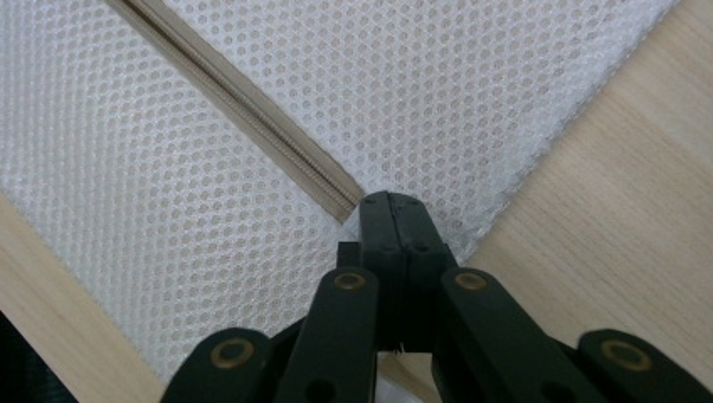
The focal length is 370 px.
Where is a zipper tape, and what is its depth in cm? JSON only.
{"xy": [244, 104], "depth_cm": 12.6}
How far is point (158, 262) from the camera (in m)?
0.127
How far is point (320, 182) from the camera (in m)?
0.105
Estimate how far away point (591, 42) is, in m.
0.114
